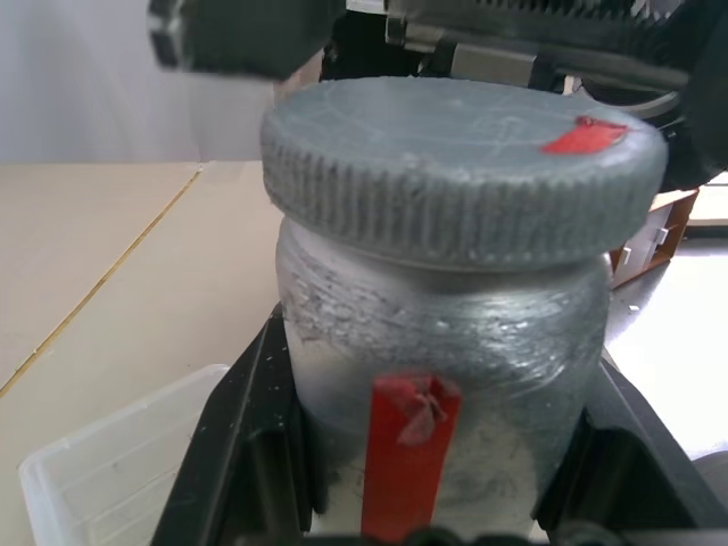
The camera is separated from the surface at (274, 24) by 8.9 cm.
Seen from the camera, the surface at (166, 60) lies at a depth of 7.5 cm.
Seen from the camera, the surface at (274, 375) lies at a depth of 6.7 cm.
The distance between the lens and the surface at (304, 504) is 6.6 cm.
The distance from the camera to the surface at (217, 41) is 7.7 cm.
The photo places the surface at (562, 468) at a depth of 6.4 cm.
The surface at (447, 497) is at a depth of 6.0 cm.
